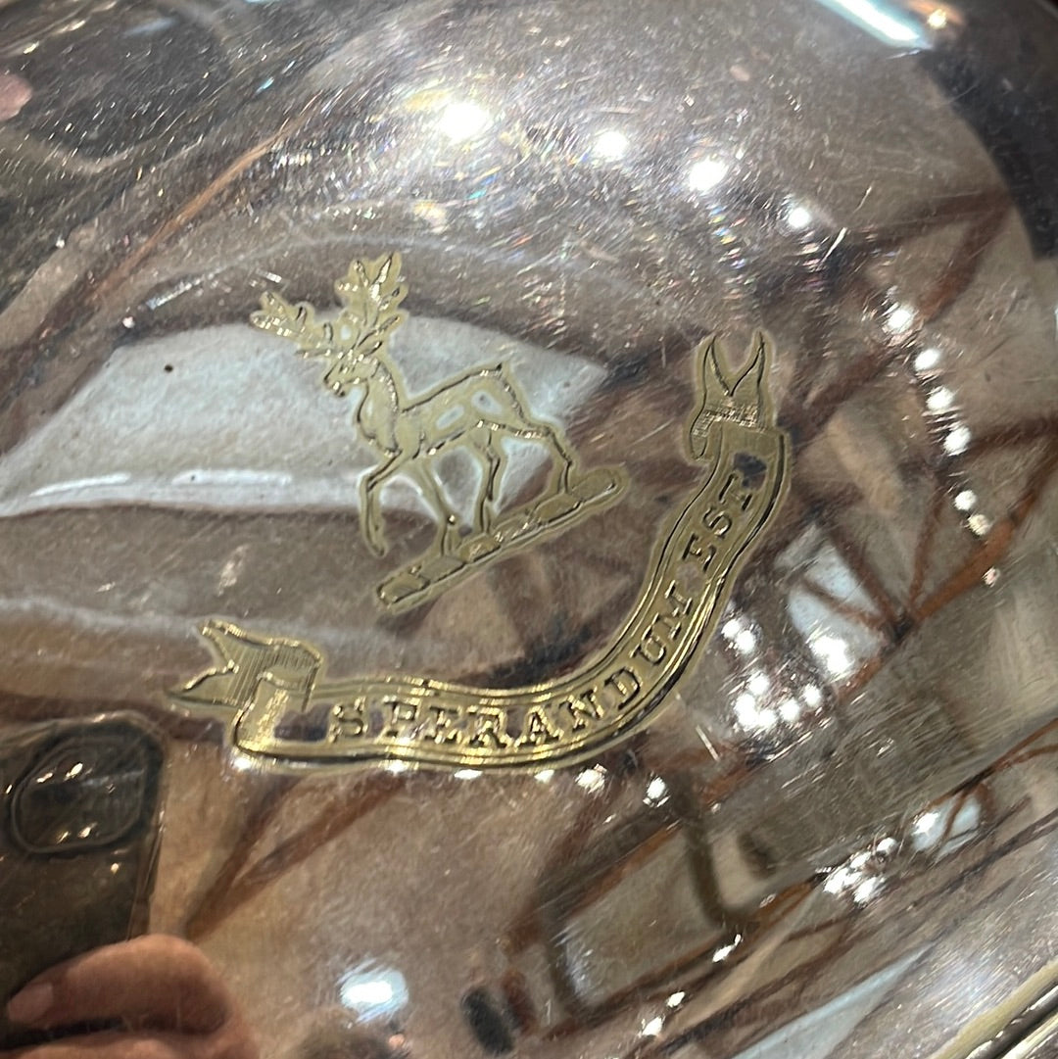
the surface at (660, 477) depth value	11.0 centimeters
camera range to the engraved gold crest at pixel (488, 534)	10.9 centimeters
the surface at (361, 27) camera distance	11.5 centimeters
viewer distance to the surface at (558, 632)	10.8 centimeters
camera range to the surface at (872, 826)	10.9 centimeters
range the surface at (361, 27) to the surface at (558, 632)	4.6 centimeters
